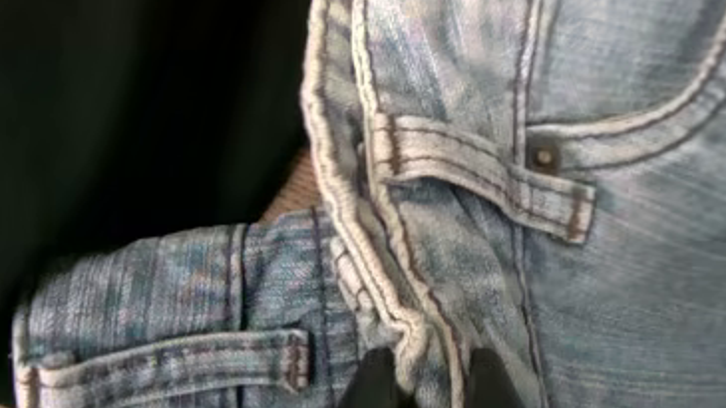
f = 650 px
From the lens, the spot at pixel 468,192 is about 12.2 centimetres away.
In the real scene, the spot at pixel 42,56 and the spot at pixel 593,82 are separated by 10.2 centimetres, point to point.
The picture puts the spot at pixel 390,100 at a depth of 12.0 centimetres.
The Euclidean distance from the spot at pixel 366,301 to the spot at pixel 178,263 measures 3.3 centimetres.
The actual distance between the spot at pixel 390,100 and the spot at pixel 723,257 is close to 7.3 centimetres.
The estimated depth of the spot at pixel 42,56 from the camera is 12.1 centimetres.
